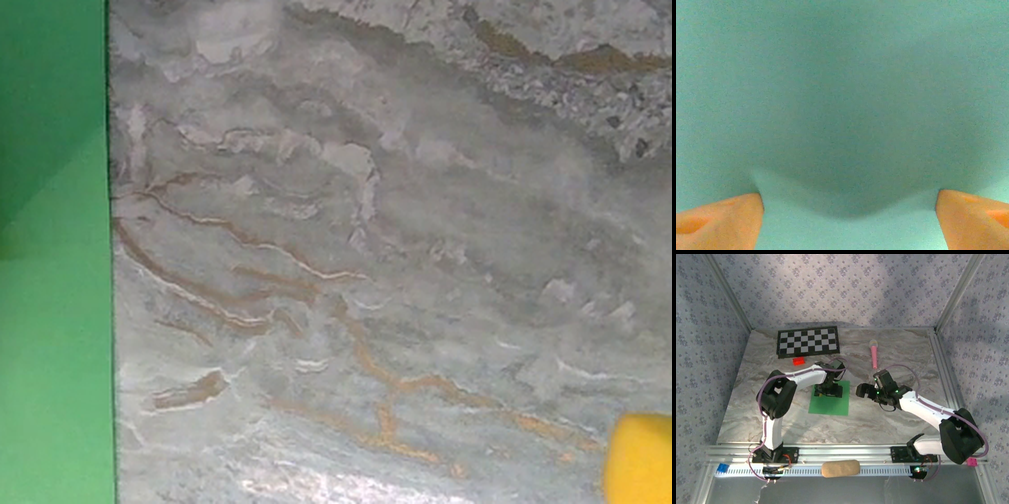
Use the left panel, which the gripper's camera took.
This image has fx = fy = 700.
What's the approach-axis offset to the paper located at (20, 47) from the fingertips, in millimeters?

134 mm.

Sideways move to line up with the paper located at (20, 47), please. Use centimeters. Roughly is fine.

Left by 7 cm.

